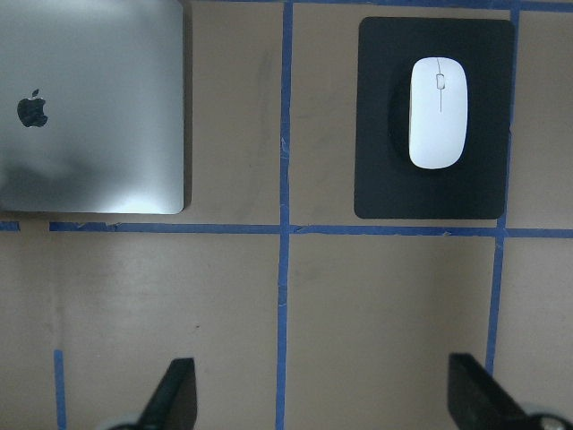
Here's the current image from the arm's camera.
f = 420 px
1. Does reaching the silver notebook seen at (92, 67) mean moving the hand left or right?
Left.
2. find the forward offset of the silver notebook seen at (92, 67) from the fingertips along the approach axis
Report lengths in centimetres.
About 27.8 centimetres.
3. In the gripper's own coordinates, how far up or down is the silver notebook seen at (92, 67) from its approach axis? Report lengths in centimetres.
Up 17.6 centimetres.
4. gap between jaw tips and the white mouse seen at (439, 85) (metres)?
About 0.342 metres.
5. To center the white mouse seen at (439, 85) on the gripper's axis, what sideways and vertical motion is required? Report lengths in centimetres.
Right 13.6 centimetres, up 15.7 centimetres.
